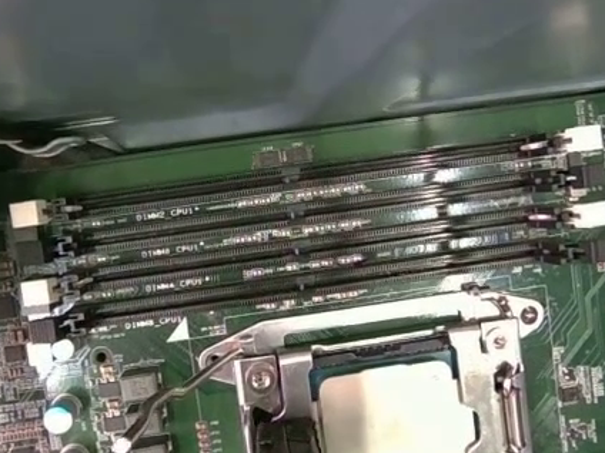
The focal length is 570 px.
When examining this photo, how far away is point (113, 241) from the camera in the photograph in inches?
6.10

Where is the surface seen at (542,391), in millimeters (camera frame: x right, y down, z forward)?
(72, 50, 177)

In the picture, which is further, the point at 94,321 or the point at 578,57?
the point at 94,321

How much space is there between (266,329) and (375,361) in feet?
0.106

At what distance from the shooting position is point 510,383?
169mm

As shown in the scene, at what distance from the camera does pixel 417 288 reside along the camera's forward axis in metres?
0.169

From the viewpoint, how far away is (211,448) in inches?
6.43

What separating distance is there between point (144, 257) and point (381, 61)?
0.290ft

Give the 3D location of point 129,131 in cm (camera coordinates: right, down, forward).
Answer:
(-4.7, -2.5, 14.8)

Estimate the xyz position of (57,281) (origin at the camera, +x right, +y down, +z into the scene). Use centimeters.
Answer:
(-6.3, 1.4, 14.1)

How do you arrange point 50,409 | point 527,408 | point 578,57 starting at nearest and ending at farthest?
point 578,57, point 50,409, point 527,408

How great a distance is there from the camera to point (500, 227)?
0.171m

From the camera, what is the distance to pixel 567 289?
177mm

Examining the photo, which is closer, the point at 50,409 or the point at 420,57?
the point at 420,57

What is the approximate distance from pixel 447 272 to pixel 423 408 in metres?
0.039

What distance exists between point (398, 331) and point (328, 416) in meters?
0.032

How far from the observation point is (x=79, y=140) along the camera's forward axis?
0.134m

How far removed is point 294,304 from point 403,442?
50 millimetres

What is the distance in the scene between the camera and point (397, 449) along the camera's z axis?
0.163m

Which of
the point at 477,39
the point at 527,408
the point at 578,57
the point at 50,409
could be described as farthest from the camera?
the point at 527,408

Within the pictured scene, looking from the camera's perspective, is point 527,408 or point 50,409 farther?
point 527,408

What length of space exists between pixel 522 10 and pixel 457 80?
2.00 inches

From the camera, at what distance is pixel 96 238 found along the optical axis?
154 mm
